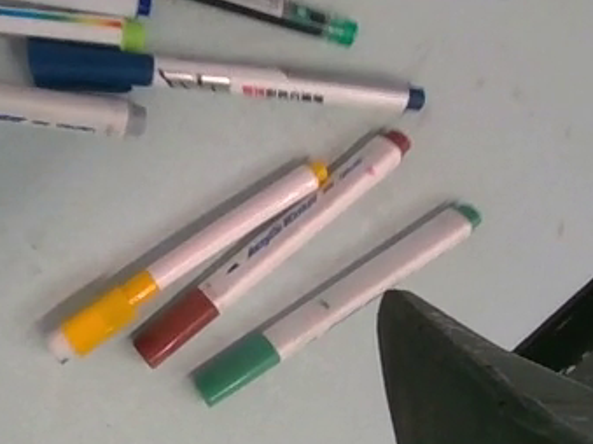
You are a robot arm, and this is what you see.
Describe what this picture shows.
Several markers and pens with caps of different colors lie on a pale surface, with a dark object reaching in from the lower right.
Depth estimate for the spot at (364, 338), please. Measure in centimetres.
29.0
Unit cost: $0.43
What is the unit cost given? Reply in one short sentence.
The unit cost given is $0.43.
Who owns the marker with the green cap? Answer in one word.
Unknown
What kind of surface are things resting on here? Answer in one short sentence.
They are resting on a plain, light grey or whitish surface.
For my depth test, please say which of the spot at (501, 179) and the pens @ (221, 77) is the farther object.
spot at (501, 179)
Compare the spot at (592, 436) with the spot at (592, 219): which one is closer to the camera?
spot at (592, 436)
